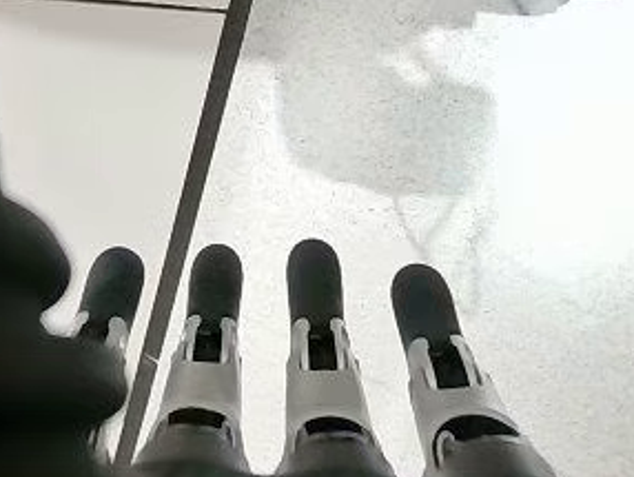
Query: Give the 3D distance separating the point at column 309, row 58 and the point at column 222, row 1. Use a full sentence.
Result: The estimated distance from the point at column 222, row 1 to the point at column 309, row 58 is 0.113m.
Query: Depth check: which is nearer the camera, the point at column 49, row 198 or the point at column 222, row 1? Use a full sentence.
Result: From the camera's viewpoint, the closer of the point at column 49, row 198 and the point at column 222, row 1 is the point at column 49, row 198.
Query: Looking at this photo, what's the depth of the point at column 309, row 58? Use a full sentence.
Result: The picture puts the point at column 309, row 58 at a depth of 0.627m.
